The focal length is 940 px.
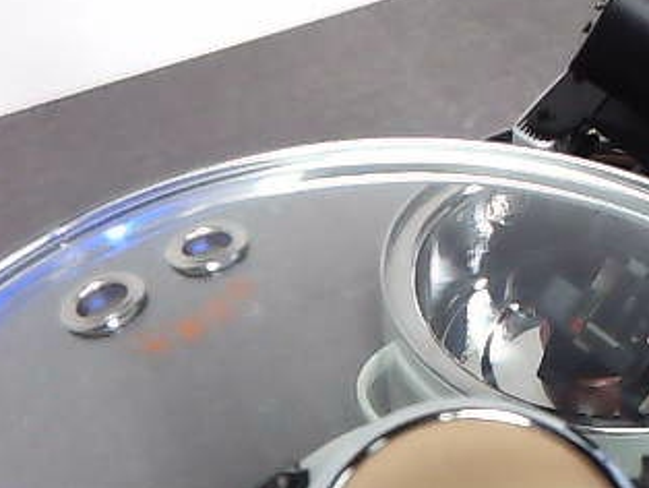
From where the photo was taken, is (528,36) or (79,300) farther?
(528,36)

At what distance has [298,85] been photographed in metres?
0.886

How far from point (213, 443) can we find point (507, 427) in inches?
3.86

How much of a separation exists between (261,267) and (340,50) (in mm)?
737

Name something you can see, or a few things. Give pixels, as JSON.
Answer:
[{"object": "clear glass lid", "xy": [147, 422]}]

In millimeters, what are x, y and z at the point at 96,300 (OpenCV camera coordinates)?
(-46, 12, 203)

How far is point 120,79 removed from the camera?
0.931 meters

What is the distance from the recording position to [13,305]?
0.650 ft

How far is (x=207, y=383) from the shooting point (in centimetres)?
20.1

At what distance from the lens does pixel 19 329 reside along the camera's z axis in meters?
0.198

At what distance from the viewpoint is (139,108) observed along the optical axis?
0.894m

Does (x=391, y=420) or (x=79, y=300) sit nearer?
(x=391, y=420)

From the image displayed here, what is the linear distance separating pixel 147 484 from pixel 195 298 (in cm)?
3.9

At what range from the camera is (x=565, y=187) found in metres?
0.209

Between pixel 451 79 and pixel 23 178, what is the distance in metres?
0.376

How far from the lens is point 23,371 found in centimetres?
19.5

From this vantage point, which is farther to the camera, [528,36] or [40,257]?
[528,36]

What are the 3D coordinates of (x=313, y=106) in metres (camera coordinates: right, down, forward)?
(-0.009, -0.122, 0.857)
